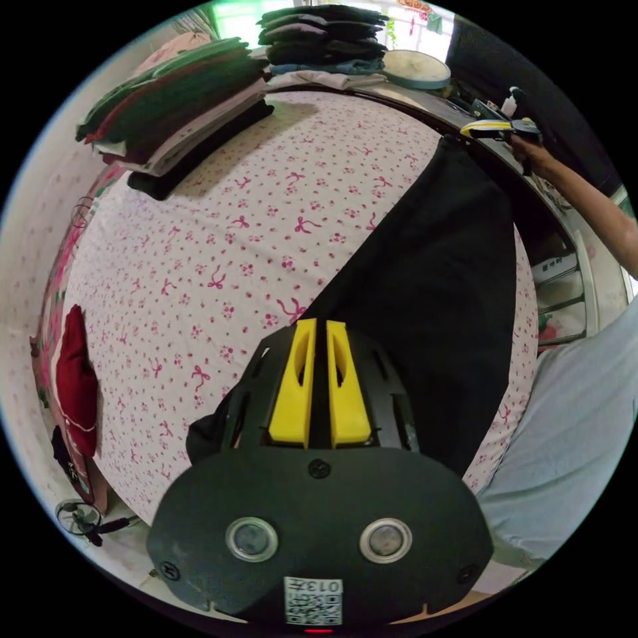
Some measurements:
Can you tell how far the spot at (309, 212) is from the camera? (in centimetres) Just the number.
24.8
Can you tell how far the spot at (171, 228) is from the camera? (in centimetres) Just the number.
25.5
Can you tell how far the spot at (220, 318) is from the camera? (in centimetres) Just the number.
22.9
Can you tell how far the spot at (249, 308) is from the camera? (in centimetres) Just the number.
22.9
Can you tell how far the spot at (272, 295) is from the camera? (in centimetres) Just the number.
23.1
